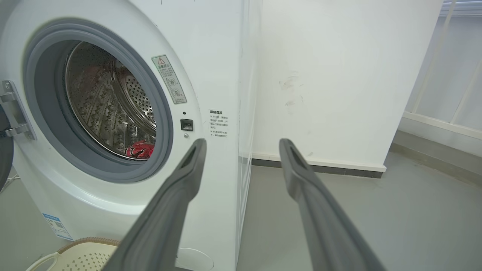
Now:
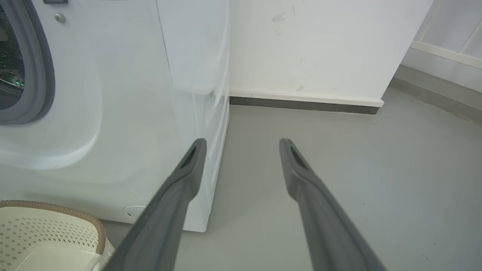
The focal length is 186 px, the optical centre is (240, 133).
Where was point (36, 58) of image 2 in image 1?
[162, 150]
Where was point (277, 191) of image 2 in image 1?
[294, 245]
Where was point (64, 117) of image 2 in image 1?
[161, 181]
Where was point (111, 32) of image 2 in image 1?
[214, 147]
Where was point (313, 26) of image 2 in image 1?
[318, 109]
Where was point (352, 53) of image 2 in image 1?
[351, 128]
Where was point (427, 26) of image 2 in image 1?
[419, 101]
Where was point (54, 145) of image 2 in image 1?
[144, 197]
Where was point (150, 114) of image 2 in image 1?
[221, 184]
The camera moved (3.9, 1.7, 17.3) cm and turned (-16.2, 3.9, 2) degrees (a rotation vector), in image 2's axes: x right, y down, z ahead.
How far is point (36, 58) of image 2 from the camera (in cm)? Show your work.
Match in image 1: (162, 150)
Lens distortion: too large to triangulate
Depth: about 19.0 cm
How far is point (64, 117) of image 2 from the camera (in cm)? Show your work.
Match in image 1: (161, 181)
Lens distortion: too large to triangulate
Depth: about 25.0 cm
